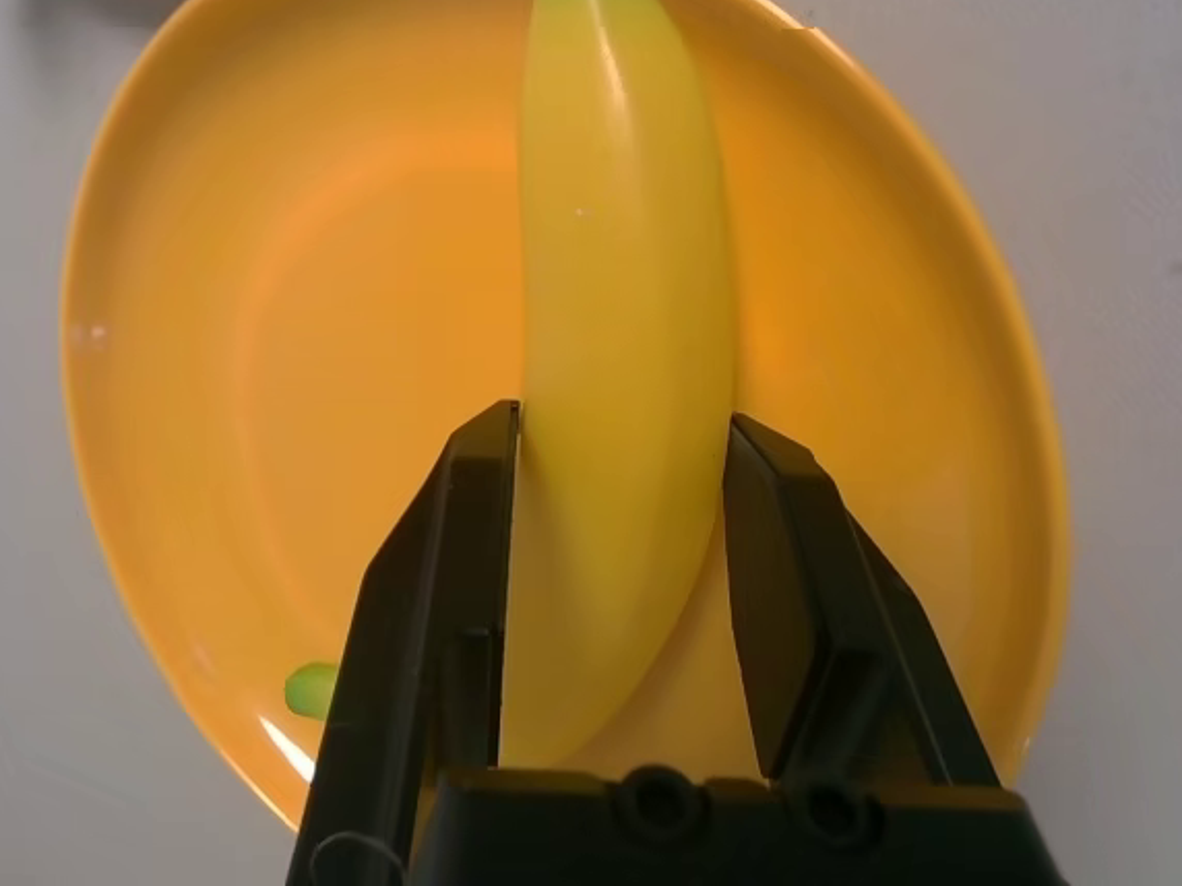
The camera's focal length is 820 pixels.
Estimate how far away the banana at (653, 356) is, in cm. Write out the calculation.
Physical size ≈ 3.1 cm
Edge pixels: (524, 353), (739, 358)
Apparent size = √((739 - 524)² + (358 - 353)²) = 215 px
Distance = focal length · physical size / apparent size = 820 · 3.1 / 215 = 11.8 cm
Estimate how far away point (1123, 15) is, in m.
0.099
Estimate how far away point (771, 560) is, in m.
0.098
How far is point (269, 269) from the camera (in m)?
0.175
